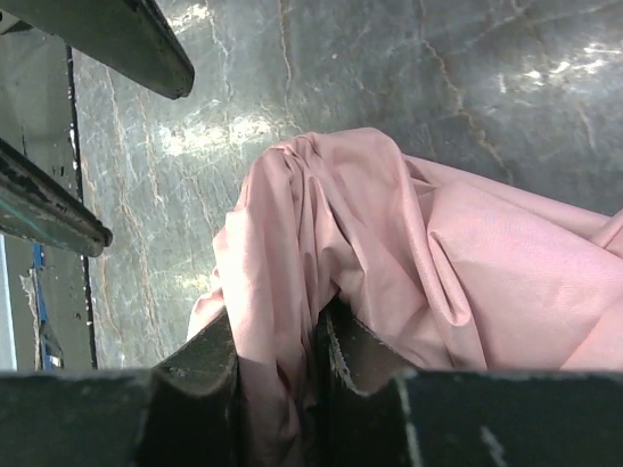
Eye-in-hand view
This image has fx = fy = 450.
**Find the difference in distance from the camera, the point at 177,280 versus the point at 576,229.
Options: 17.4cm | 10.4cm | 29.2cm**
10.4cm

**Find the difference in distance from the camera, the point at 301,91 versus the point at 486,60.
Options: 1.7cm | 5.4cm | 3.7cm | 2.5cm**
3.7cm

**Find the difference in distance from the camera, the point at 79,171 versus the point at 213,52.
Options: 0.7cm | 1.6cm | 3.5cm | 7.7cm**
7.7cm

